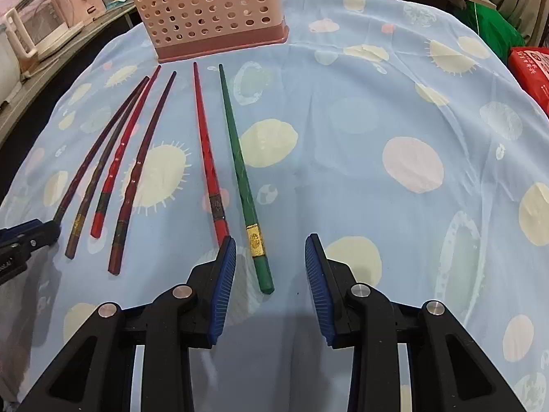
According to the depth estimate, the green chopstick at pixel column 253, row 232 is one hundred forty-six millimetres from the camera.
